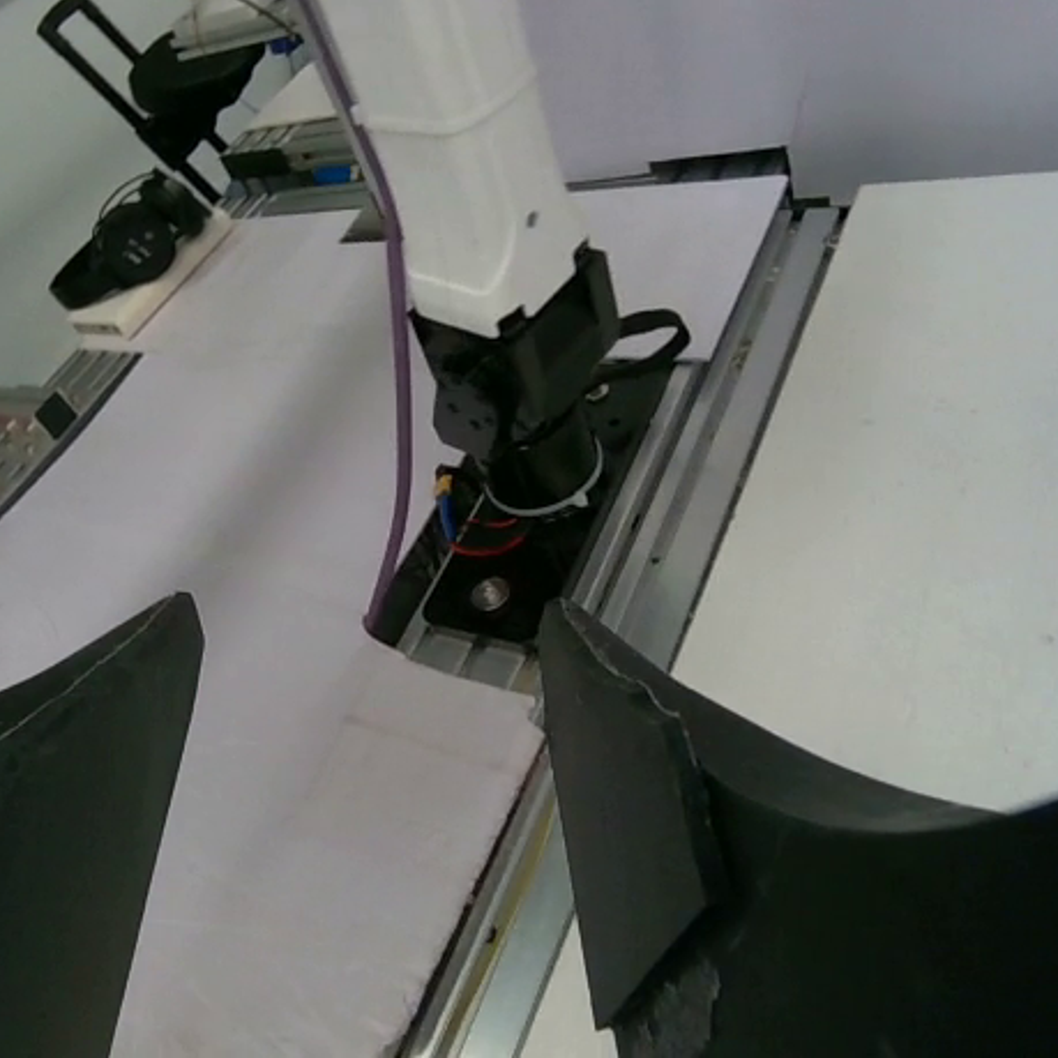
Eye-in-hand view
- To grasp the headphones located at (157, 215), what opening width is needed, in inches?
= 2.8
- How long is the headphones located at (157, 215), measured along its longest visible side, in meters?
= 0.160
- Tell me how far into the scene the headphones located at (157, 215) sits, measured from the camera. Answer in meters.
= 0.827
